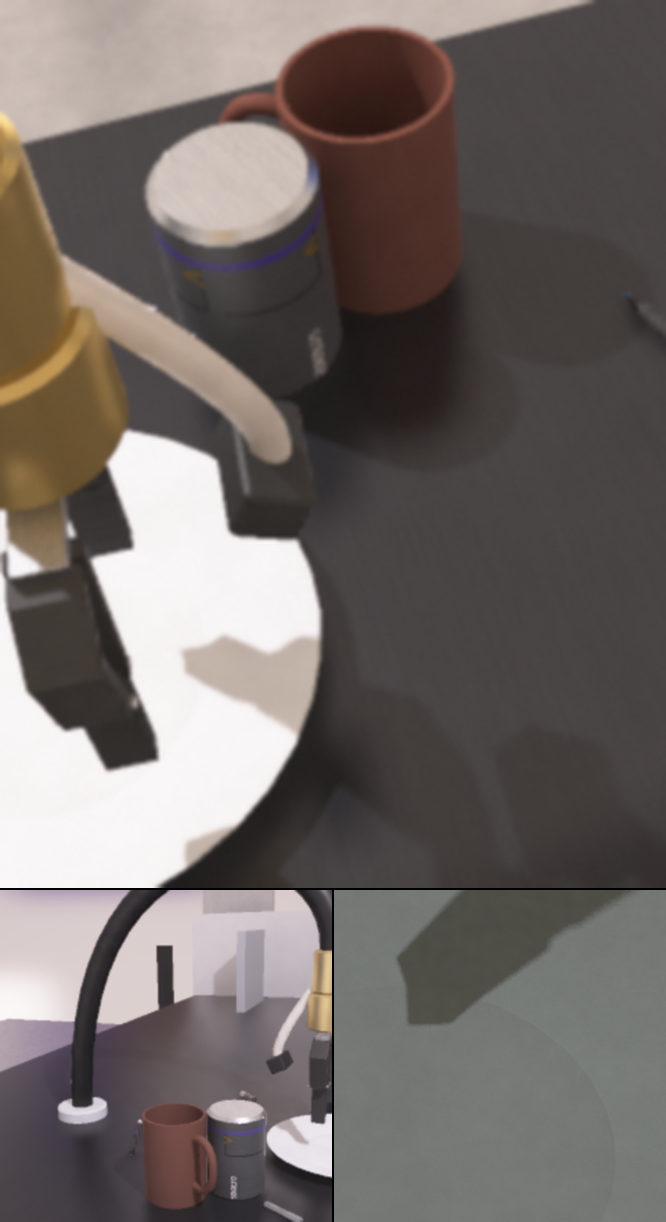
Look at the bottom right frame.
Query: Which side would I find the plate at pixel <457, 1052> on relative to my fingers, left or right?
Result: left
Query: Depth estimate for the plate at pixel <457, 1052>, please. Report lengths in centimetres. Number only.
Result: 12.4
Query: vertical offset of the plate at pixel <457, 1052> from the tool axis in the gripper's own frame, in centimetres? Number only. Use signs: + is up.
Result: 0.8
